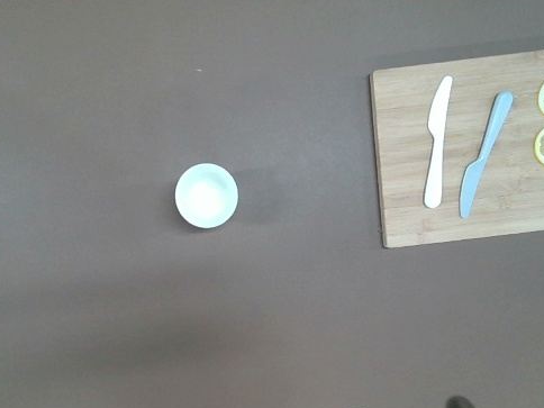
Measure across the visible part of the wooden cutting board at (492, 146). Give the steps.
Actual size ≈ 23.9 cm
Edges: (482, 57), (503, 233)
Apparent size = √((503 - 482)² + (233 - 57)²) = 177 px
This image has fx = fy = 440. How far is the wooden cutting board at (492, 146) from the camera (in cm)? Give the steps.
Distance from the camera = focal length · actual size / apparent size = 440 · 23.9 / 177 = 59.4 cm
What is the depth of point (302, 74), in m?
0.585
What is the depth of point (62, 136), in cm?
59.3
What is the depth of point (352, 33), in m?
0.579
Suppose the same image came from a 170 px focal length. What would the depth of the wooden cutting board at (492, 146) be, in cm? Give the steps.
Distance from the camera = focal length · actual size / apparent size = 170 · 23.9 / 177 = 23.0 cm
